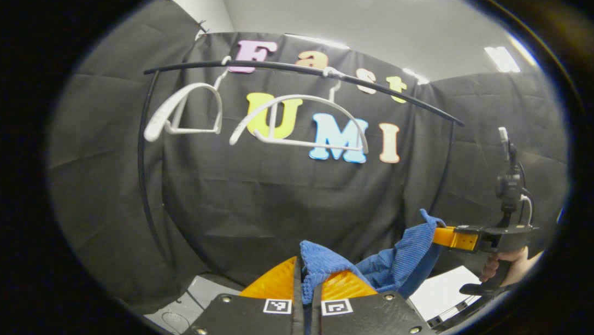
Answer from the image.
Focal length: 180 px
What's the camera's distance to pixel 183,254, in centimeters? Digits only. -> 85
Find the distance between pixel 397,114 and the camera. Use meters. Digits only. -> 1.08
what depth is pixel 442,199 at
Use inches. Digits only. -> 32
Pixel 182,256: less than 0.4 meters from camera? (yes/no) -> no
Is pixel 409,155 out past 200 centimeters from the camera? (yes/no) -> no
